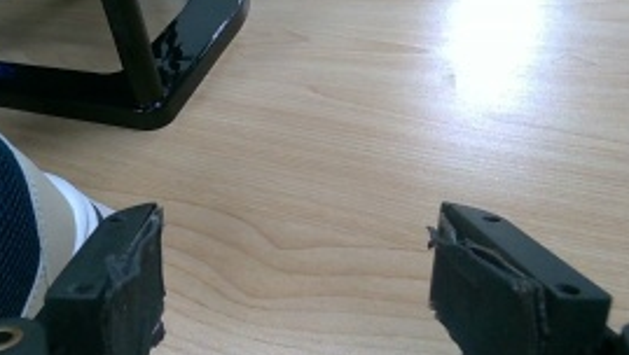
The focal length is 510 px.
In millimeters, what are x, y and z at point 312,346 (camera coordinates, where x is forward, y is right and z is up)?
(175, -1, -59)

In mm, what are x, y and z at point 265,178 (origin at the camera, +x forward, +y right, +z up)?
(236, -23, -1)

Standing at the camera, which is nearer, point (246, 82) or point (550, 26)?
point (246, 82)

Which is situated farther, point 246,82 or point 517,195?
point 246,82

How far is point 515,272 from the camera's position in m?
0.082

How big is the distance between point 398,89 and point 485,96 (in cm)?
4.3

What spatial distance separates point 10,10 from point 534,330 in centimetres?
42.6

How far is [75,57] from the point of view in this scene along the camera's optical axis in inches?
12.60

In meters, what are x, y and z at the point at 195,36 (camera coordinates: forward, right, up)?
(0.308, -0.073, 0.086)

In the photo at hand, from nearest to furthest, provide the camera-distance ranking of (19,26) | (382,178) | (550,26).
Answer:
(382,178), (550,26), (19,26)

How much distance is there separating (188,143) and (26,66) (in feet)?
0.412

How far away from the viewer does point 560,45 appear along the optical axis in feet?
1.012

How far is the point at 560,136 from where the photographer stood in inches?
9.95

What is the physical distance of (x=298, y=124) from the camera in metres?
0.263

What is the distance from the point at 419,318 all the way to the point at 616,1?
0.267m

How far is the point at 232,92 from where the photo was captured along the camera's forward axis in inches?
11.26

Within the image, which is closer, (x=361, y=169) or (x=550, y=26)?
(x=361, y=169)

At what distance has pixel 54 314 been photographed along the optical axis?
6.8cm

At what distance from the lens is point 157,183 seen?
0.769ft

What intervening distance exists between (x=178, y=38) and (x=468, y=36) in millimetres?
173

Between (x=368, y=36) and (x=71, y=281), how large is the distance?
27.9 centimetres

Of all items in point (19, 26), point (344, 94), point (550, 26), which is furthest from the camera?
point (19, 26)

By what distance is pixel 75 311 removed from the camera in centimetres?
6.8
